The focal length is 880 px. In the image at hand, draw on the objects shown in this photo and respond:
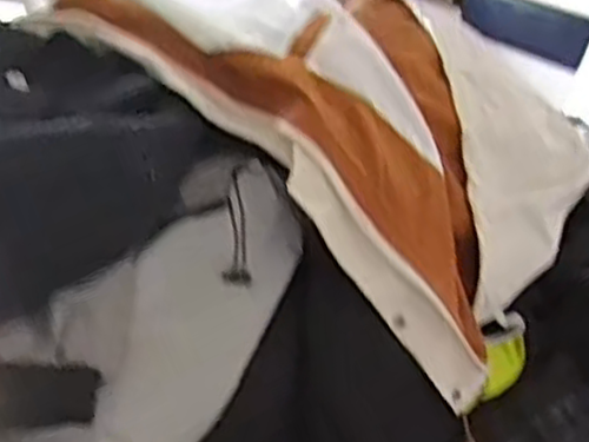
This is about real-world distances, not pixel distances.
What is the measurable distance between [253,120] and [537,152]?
320 mm

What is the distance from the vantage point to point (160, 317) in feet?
2.277

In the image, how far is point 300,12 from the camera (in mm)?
887

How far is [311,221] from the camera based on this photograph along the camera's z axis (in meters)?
0.730

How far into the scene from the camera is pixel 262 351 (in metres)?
0.719

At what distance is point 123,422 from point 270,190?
0.244m

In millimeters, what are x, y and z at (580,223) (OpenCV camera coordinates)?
(336, 3, 1013)

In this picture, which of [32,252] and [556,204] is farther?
[556,204]

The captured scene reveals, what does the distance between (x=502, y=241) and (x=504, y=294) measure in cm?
5.1

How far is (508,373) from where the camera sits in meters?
0.975

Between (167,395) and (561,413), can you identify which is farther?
(561,413)

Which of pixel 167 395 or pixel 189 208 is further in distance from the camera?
pixel 189 208

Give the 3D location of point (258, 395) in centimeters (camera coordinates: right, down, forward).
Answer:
(-2.9, 14.1, 70.6)

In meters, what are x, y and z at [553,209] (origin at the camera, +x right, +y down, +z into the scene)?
(0.260, -0.012, 0.869)

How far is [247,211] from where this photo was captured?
76.6 cm

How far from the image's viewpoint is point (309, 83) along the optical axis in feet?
2.450

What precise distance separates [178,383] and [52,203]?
166mm

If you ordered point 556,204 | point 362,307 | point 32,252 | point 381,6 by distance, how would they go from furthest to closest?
point 381,6 > point 556,204 > point 362,307 > point 32,252

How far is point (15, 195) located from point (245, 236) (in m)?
0.191

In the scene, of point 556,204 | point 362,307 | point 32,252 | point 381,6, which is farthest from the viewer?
point 381,6

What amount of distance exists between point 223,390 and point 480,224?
0.973 feet

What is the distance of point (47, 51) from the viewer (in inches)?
31.02

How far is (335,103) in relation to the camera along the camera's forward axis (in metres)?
0.754
